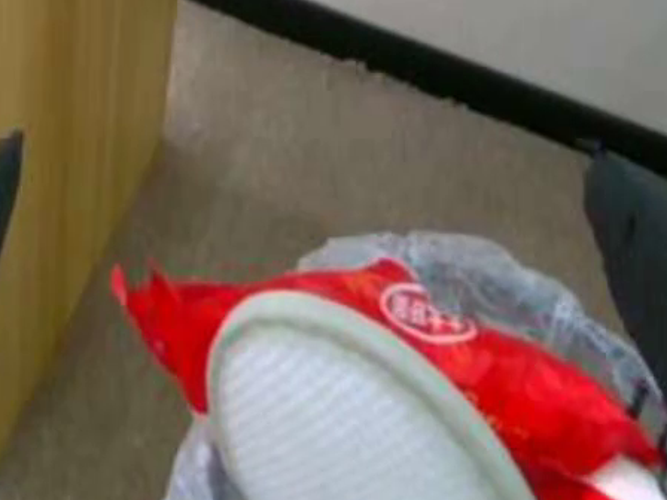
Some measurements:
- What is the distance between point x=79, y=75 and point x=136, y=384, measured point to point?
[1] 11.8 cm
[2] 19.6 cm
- 2
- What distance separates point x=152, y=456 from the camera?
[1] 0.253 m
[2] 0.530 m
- 2
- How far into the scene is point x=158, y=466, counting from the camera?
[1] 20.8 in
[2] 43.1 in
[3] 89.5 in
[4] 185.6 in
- 1
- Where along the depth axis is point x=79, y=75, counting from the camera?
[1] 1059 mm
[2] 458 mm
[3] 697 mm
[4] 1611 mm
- 2
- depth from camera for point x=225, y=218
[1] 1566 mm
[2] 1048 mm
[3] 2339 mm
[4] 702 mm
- 4
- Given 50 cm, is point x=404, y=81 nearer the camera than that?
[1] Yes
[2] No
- 2
